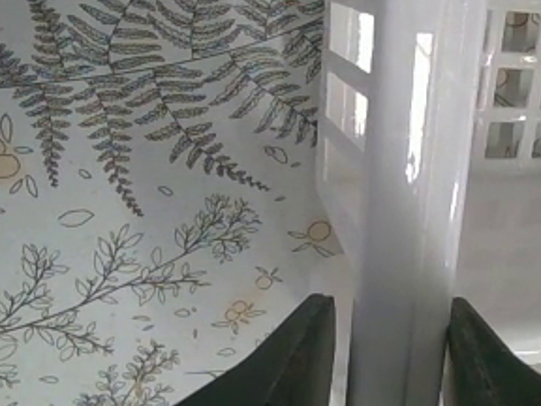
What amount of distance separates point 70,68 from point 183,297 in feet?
0.28

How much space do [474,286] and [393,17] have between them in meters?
0.11

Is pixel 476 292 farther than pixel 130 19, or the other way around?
pixel 130 19

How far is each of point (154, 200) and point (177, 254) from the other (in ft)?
0.07

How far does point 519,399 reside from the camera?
85mm

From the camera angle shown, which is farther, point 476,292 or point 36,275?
point 36,275

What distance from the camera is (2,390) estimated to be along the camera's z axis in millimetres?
267

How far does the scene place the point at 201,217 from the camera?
0.855ft

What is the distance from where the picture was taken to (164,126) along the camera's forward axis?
0.816 feet

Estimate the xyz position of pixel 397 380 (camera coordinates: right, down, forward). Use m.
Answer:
(0.022, 0.031, 0.124)

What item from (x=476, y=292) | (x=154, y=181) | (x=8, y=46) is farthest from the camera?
(x=154, y=181)

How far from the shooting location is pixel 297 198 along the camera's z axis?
0.27 metres

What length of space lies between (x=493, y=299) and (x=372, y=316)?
79 mm

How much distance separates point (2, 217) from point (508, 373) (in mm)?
193

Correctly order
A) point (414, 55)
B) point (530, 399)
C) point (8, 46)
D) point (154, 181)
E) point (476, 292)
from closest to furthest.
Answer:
point (530, 399) → point (414, 55) → point (476, 292) → point (8, 46) → point (154, 181)

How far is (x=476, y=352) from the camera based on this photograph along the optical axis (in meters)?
0.10

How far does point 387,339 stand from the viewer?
122mm

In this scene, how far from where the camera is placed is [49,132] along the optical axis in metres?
0.24

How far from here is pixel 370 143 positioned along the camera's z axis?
0.12 m

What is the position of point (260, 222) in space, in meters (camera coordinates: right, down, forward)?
(-0.003, 0.007, 0.266)

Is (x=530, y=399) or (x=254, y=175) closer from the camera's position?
(x=530, y=399)

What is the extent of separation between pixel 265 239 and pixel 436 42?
6.55 inches

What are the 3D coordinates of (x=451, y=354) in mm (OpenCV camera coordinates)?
(29, 24, 115)
